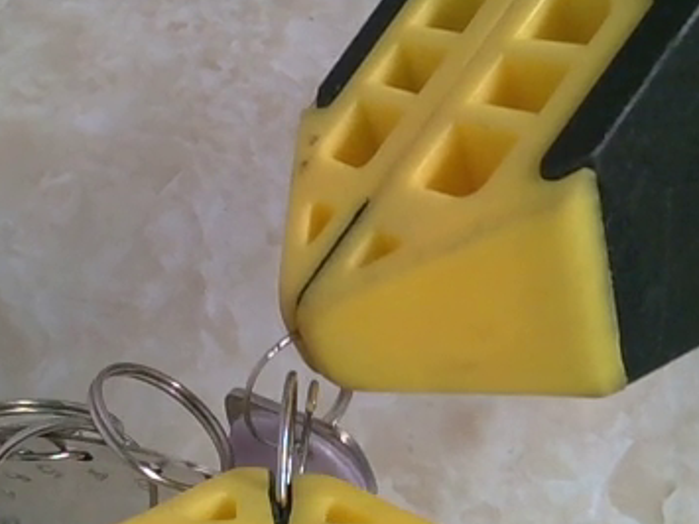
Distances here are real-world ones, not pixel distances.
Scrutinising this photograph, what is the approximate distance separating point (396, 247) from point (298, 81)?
1.364 feet

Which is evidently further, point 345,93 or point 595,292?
point 345,93

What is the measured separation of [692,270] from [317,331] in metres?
0.05

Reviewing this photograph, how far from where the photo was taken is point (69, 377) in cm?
34.1

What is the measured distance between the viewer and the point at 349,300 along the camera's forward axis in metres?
0.10

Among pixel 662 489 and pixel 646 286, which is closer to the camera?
pixel 646 286

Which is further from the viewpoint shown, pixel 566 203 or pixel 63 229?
pixel 63 229

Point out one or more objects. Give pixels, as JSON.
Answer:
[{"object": "lilac-headed key", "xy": [335, 456]}]

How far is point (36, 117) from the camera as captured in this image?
440 mm

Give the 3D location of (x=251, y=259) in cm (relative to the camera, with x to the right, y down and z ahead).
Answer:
(-5.1, -0.2, 39.8)

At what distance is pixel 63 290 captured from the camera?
36.9cm

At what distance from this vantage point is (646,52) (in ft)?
0.29

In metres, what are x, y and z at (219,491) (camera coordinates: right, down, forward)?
(-0.014, 0.025, 0.085)

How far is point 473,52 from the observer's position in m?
0.10

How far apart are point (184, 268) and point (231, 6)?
236 mm

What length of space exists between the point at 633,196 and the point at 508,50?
0.03 meters

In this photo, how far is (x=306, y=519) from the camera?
0.08 meters

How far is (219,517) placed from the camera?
3.21 inches
